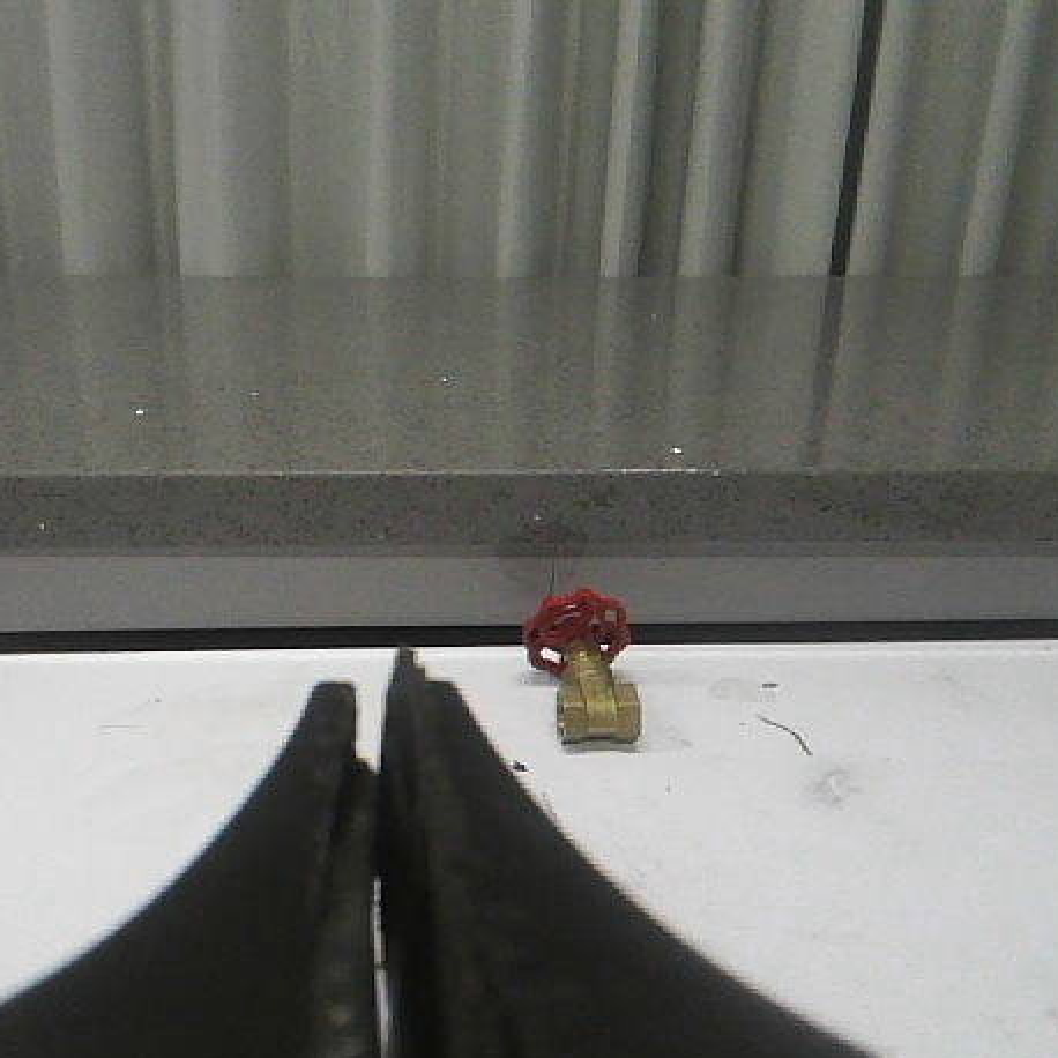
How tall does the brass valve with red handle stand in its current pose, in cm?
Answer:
4.2 cm.
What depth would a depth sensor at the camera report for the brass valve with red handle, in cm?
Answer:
53.2 cm.
